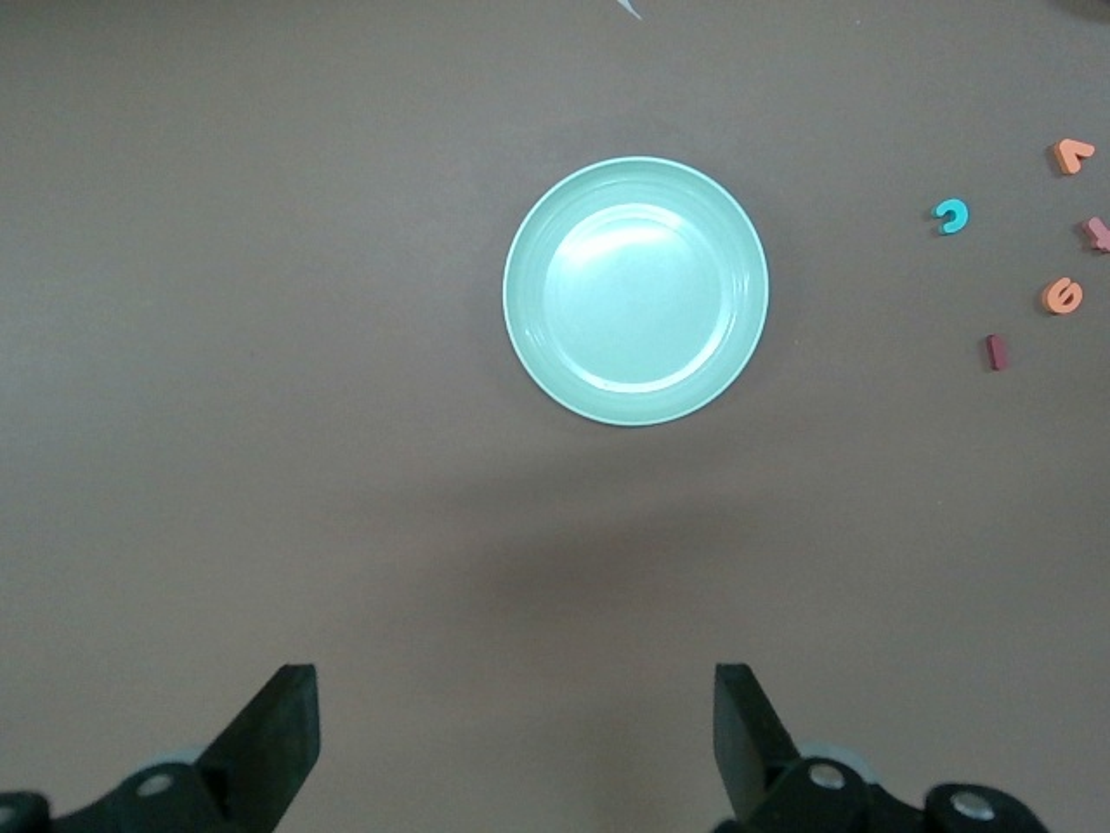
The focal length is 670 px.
Test: the green plate width greater than 10 centimeters?
Options: Yes | No
Yes
